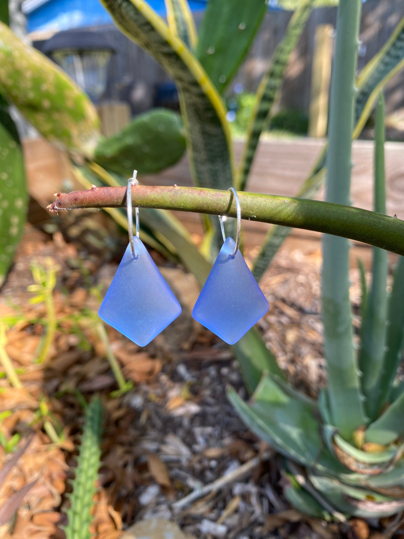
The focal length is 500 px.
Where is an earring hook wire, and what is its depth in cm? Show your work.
Pixel: (130, 211)
Edges: (133, 170), (133, 258)
Apparent size = 258 - 170 = 88 px
True size ≈ 2.5 cm
Depth = focal length * true size / apparent size = 500 * 2.5 / 88 = 14.2 cm
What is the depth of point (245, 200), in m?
0.15
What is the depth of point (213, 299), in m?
0.16
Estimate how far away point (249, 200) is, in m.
0.15
